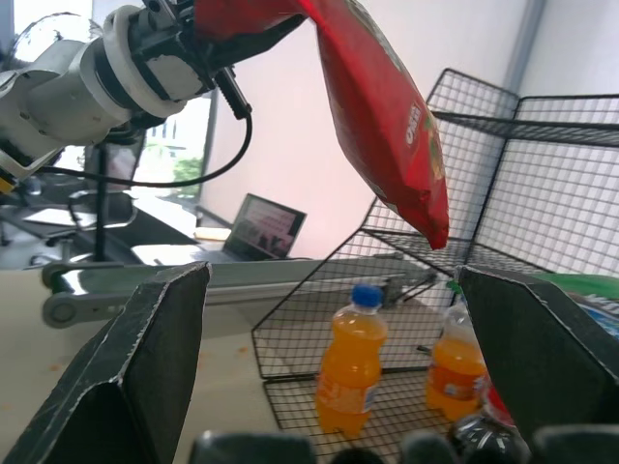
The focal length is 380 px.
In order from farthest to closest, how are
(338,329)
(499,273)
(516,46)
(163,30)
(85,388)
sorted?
(516,46), (338,329), (163,30), (499,273), (85,388)

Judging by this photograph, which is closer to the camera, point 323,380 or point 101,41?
point 101,41

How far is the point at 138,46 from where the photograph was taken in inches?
9.59

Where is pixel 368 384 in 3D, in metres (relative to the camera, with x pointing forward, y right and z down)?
(0.376, 0.063, 0.150)

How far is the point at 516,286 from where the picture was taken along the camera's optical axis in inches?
3.09

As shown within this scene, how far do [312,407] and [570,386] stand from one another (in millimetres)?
402

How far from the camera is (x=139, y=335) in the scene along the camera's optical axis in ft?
0.21

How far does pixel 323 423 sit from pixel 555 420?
360 mm

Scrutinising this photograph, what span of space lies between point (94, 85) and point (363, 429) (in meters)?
0.40

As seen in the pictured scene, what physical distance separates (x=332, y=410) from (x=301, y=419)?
0.05 metres

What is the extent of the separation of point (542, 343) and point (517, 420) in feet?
0.06

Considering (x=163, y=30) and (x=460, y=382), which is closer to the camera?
(x=163, y=30)

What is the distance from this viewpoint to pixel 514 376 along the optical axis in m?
0.08

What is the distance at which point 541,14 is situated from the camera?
0.80m

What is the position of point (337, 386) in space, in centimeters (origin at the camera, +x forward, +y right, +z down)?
(36.9, 3.1, 14.9)

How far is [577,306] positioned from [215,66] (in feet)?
0.77

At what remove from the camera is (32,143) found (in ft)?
0.92

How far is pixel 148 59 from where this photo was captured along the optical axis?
0.24 metres

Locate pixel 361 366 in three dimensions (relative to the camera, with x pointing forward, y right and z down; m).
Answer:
(0.369, 0.054, 0.130)

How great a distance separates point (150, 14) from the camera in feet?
0.77

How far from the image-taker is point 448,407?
424 millimetres

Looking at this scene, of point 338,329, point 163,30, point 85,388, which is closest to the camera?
point 85,388

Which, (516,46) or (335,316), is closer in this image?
(335,316)
